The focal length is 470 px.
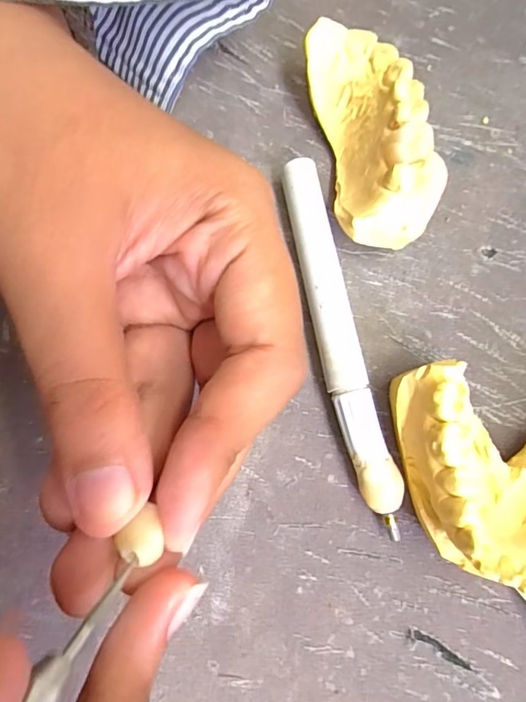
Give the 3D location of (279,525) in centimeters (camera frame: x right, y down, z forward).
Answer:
(0.5, 5.1, 13.7)

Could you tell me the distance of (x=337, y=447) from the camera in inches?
5.57

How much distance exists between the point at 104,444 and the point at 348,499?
80mm

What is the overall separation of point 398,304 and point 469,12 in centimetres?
11.3

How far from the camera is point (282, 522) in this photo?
13.7 centimetres

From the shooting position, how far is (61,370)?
0.084 m

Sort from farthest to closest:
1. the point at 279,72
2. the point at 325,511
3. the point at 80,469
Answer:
the point at 279,72 → the point at 325,511 → the point at 80,469

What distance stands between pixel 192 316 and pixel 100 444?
42mm

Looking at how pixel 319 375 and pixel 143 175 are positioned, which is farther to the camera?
pixel 319 375

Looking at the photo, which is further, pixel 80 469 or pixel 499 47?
pixel 499 47

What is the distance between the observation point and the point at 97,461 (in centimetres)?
8.7

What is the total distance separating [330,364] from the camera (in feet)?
0.443

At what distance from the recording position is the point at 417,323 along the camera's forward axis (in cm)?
14.8

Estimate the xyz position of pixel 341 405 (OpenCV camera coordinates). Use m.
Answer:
(0.022, 0.015, 0.133)

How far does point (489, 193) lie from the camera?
0.156 metres

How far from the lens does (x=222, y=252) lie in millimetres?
100

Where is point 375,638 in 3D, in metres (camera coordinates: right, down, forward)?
(0.031, 0.080, 0.132)

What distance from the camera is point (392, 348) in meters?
0.147

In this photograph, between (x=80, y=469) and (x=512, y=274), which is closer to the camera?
(x=80, y=469)

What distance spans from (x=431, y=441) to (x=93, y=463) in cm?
8.2

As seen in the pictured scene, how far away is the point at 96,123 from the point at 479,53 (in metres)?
0.145

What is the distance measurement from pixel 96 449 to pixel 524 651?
13.1 cm

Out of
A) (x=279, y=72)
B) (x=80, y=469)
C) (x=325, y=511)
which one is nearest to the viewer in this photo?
(x=80, y=469)
